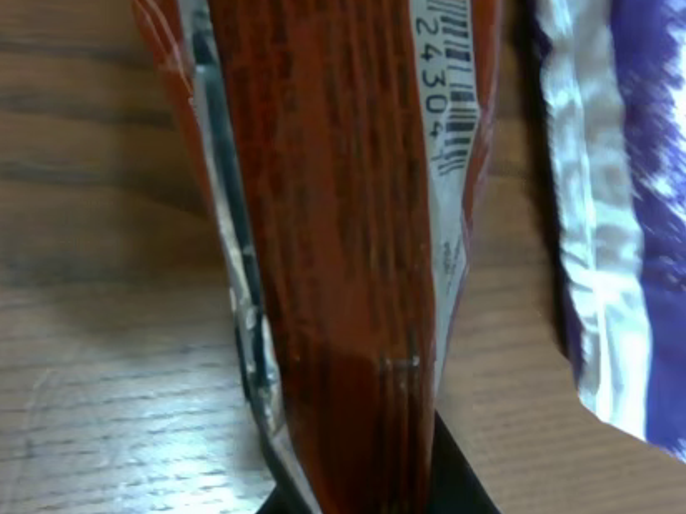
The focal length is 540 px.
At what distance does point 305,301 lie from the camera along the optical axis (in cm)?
7.3

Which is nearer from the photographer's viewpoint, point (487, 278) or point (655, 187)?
point (655, 187)

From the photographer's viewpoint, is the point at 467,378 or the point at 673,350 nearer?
the point at 673,350

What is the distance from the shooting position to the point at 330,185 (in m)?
0.072

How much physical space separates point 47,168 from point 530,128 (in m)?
0.107

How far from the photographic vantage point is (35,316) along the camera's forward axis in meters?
0.115

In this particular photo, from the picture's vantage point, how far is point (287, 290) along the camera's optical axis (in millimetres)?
73

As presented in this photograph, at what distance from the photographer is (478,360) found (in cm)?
13.8

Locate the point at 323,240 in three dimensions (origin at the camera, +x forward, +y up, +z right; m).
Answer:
(0.073, 0.002, -0.002)

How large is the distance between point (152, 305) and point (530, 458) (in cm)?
10.7

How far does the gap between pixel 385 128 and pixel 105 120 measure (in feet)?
0.219

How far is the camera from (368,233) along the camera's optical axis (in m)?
0.074

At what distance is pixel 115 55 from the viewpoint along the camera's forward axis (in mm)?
109

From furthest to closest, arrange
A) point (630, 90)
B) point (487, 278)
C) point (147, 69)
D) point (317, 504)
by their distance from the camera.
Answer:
point (487, 278) > point (147, 69) > point (630, 90) > point (317, 504)

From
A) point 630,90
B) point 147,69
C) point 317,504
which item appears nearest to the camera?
point 317,504

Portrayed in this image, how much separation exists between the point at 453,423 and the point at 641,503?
0.070 metres

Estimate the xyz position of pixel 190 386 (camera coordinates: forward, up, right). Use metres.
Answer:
(0.124, -0.029, -0.034)

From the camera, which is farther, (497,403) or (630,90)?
(497,403)

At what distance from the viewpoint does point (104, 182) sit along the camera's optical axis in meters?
0.113

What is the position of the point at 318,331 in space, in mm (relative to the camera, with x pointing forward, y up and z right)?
(73, -10, -3)

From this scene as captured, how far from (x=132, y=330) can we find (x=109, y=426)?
0.074 feet

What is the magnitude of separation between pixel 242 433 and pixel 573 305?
0.083 metres

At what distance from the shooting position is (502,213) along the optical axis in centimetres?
13.1
